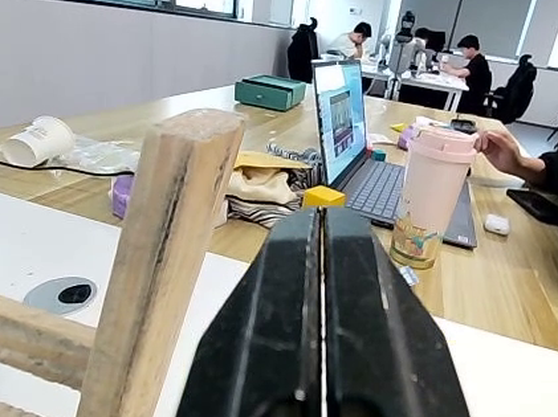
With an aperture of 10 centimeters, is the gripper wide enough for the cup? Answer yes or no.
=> Yes
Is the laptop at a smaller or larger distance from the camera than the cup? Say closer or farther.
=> Farther
